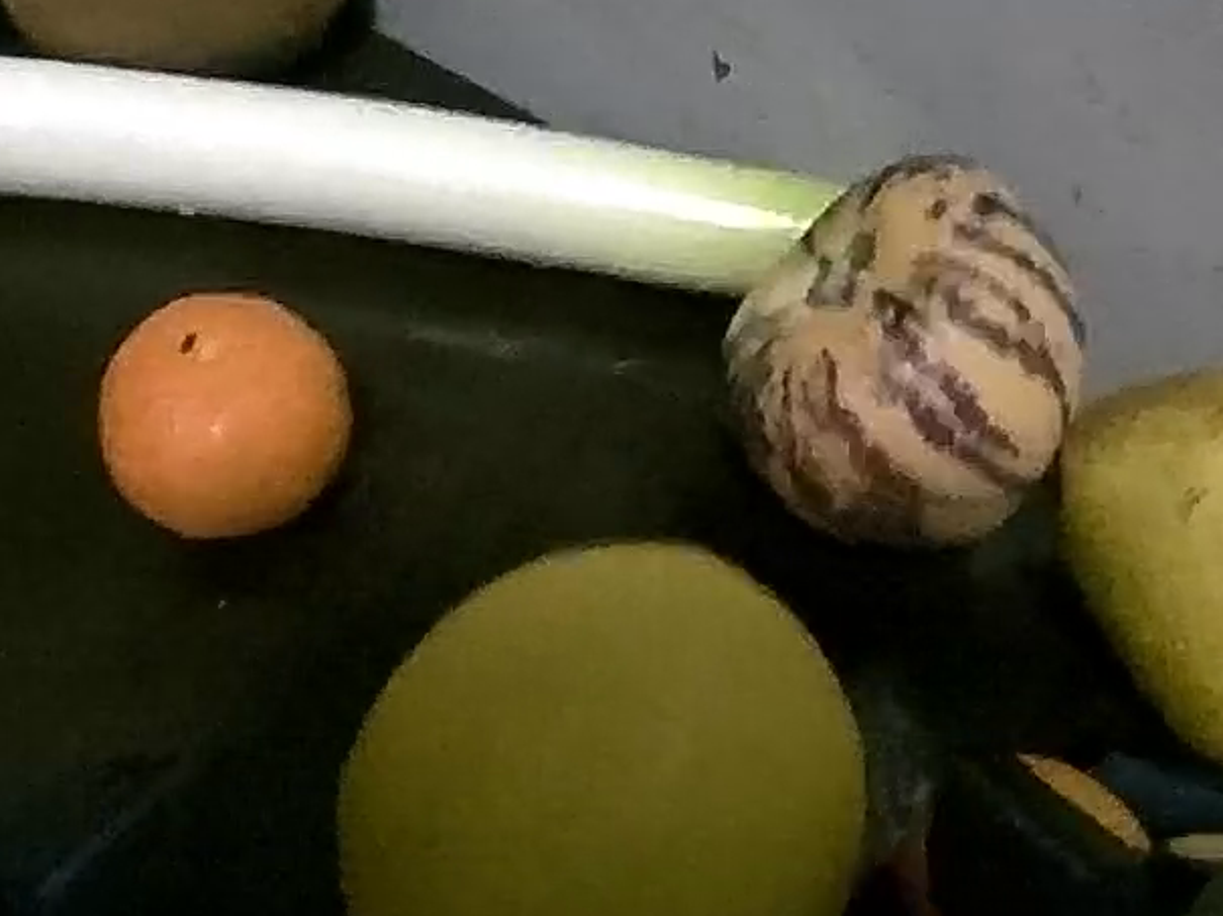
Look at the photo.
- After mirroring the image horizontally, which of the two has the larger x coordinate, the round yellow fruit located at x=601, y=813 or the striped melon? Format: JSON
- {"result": "the round yellow fruit"}
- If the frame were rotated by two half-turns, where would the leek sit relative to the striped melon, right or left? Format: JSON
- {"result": "left"}
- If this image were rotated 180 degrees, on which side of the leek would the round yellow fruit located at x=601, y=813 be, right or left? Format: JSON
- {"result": "left"}
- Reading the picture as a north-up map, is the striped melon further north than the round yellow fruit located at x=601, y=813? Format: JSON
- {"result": "yes"}
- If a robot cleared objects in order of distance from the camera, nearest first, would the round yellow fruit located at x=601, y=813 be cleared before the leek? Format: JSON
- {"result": "yes"}
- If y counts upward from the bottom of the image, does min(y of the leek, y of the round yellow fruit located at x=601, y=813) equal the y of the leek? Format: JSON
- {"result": "no"}
